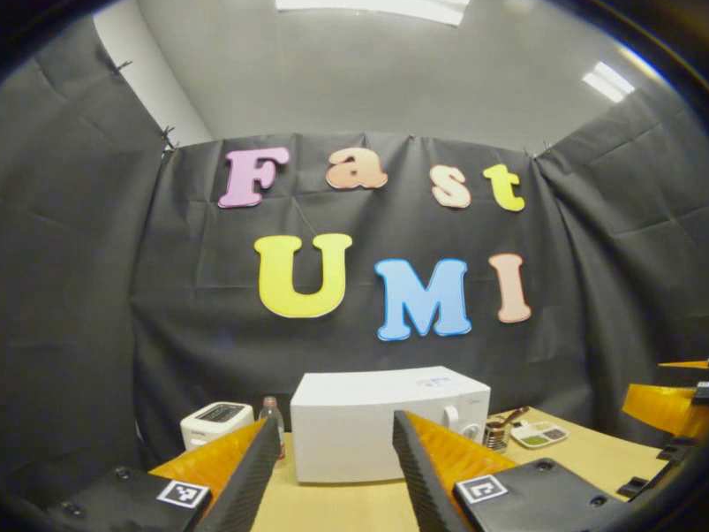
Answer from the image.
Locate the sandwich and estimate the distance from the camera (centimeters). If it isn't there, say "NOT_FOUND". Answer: NOT_FOUND
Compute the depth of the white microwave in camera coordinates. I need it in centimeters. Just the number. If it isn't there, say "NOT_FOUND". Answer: 49.0
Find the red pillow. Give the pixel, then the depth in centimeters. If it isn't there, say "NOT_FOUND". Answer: NOT_FOUND
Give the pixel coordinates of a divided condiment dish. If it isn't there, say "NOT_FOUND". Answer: (539, 433)
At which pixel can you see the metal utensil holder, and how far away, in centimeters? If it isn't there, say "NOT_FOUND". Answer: (497, 435), 54.8 cm
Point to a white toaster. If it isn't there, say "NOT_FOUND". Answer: (216, 424)
